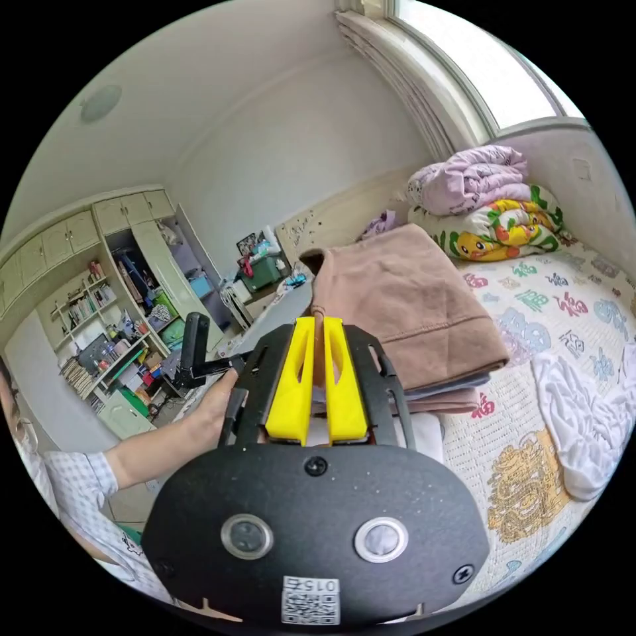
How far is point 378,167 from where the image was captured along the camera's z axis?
5.943ft

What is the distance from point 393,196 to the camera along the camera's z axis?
6.290ft

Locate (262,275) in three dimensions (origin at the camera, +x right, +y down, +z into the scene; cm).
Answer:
(-74.4, -66.4, 248.5)

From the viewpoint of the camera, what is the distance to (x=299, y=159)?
1953mm

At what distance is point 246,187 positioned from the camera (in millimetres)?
2246

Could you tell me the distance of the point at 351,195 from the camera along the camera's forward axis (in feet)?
6.709

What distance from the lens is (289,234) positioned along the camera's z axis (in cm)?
244.7

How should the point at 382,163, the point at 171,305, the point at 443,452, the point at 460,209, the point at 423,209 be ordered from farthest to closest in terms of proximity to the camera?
the point at 171,305 → the point at 382,163 → the point at 423,209 → the point at 460,209 → the point at 443,452

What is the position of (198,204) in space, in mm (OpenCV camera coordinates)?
(-2000, -2019, 2453)

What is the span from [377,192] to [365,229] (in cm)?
53.4

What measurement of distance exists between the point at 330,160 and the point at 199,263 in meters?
2.814

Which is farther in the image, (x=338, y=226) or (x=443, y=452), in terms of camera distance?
(x=338, y=226)

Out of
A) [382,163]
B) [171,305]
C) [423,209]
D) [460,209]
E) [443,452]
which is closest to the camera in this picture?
[443,452]

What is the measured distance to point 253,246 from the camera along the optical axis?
2.709m

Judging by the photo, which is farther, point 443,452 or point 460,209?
point 460,209

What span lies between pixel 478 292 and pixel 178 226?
4228mm

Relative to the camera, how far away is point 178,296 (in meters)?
2.527

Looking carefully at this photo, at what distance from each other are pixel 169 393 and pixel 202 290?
6.096 ft

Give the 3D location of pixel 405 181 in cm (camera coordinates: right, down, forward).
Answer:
(109.8, -174.2, 178.2)

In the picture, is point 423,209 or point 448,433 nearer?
point 448,433

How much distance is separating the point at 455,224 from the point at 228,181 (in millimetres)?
3033

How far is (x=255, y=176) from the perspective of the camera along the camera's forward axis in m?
2.148

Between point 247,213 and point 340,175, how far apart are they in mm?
1452
